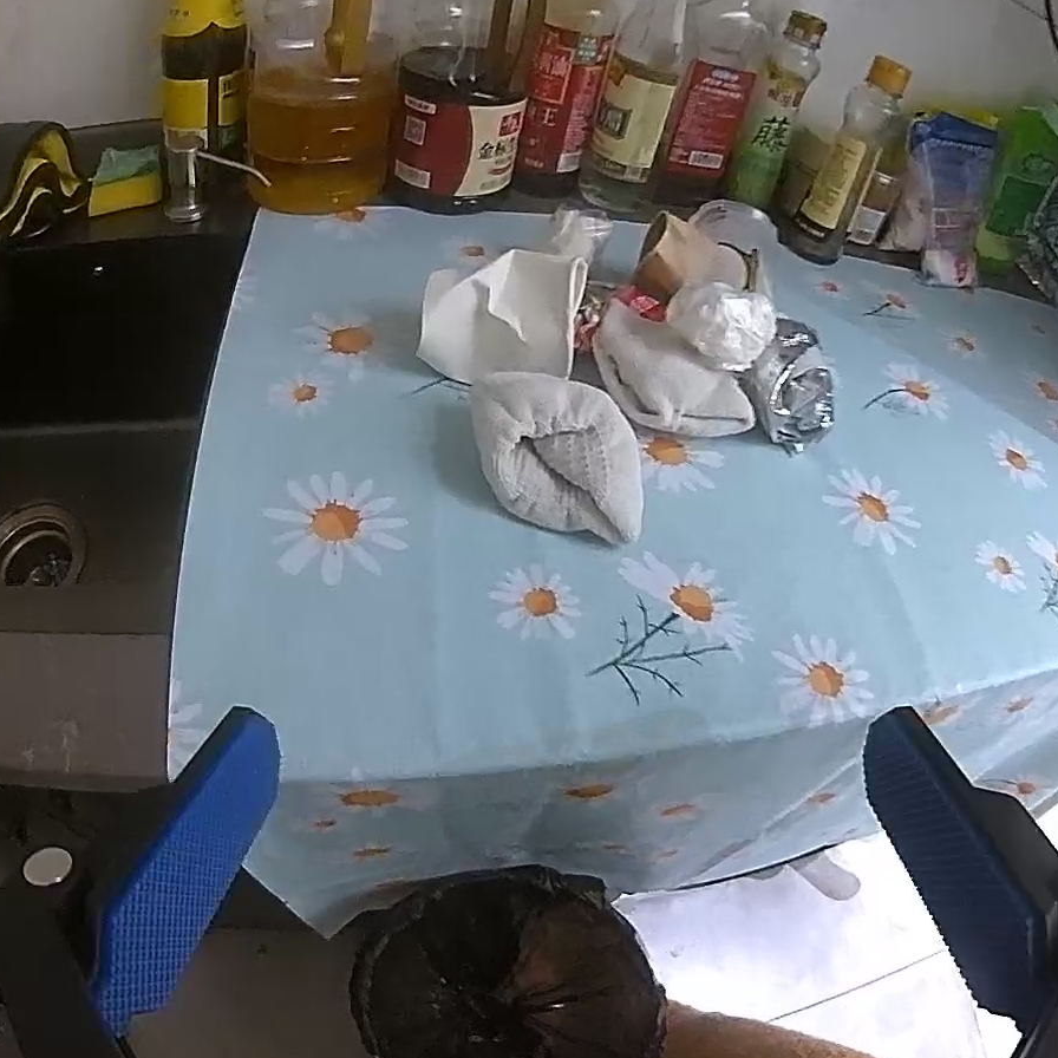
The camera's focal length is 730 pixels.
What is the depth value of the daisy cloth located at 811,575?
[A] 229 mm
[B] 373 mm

[B]

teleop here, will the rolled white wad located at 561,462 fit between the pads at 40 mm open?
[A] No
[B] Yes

[A]

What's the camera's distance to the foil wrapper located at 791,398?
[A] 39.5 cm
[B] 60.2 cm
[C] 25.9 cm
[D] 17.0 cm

[A]

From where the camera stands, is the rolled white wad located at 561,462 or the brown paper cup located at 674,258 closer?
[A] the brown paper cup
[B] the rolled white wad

[B]

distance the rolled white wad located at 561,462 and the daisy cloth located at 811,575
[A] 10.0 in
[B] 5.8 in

[B]

